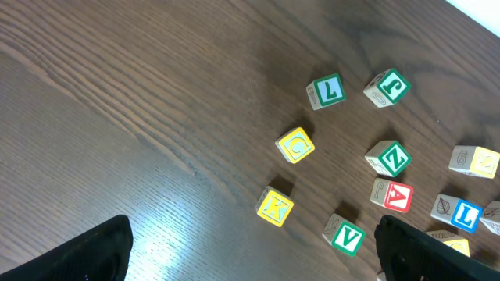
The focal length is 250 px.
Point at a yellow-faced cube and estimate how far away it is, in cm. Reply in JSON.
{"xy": [294, 144], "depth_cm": 27.0}
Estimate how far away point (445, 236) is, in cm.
28.9
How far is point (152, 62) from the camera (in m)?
0.293
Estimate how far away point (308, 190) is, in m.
0.301
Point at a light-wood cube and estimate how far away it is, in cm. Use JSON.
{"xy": [474, 160], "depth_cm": 28.0}
